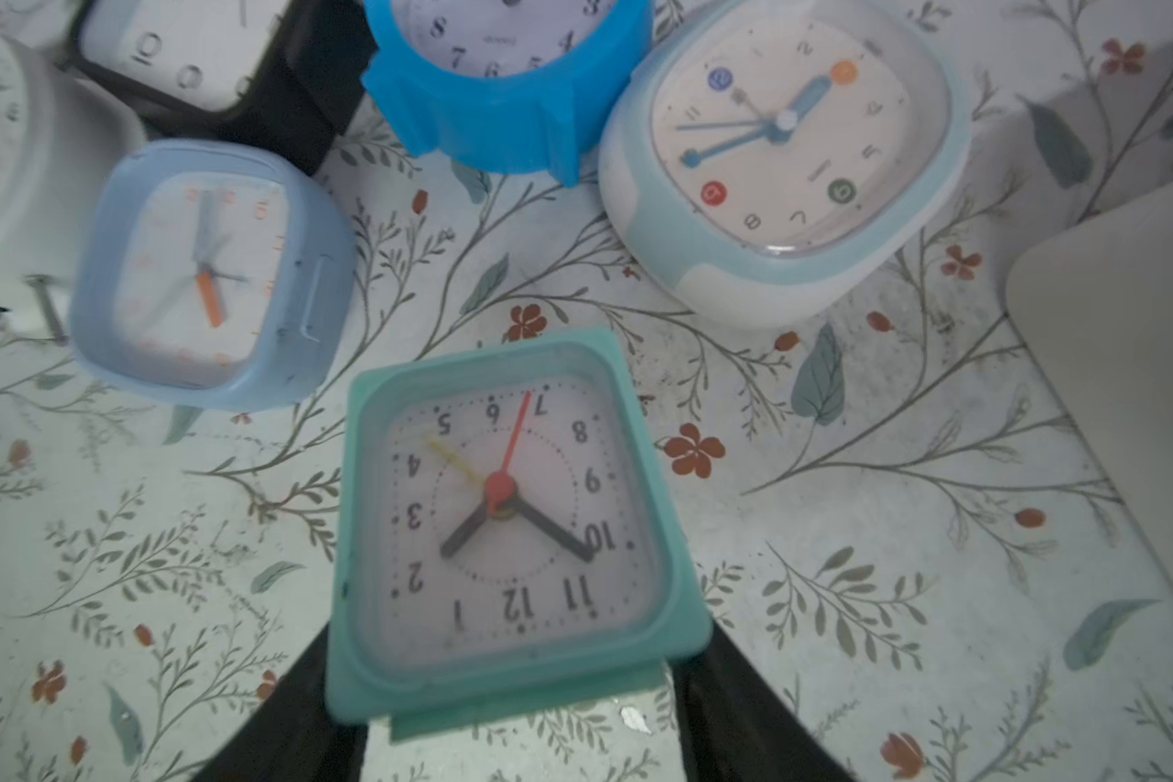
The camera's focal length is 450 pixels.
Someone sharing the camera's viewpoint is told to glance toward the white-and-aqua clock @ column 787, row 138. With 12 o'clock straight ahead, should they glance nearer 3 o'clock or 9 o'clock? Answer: 3 o'clock
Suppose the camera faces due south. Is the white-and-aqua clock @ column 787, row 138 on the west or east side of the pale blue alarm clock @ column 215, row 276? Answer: west
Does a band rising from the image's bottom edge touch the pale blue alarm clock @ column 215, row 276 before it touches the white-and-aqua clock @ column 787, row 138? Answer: yes
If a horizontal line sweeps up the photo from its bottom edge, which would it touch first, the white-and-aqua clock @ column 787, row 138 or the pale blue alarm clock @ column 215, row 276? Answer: the pale blue alarm clock
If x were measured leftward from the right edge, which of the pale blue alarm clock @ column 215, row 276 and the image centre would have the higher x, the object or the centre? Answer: the object
